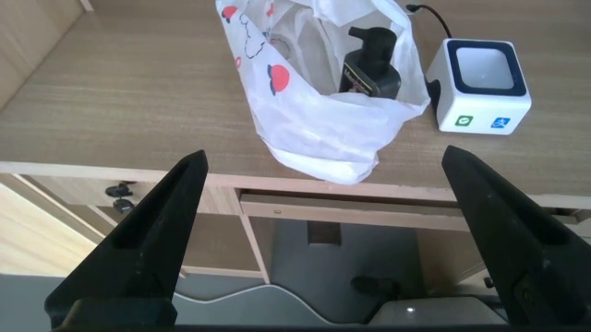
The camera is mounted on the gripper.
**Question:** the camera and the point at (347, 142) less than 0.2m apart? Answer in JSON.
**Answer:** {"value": false}

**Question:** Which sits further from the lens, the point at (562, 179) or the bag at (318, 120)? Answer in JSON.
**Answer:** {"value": "point at (562, 179)"}

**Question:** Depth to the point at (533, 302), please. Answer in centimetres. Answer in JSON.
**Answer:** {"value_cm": 8}

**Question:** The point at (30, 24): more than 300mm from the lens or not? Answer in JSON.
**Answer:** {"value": true}

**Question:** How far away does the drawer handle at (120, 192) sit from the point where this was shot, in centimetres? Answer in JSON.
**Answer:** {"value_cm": 41}

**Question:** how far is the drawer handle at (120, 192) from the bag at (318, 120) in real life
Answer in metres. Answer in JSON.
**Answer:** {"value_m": 0.29}

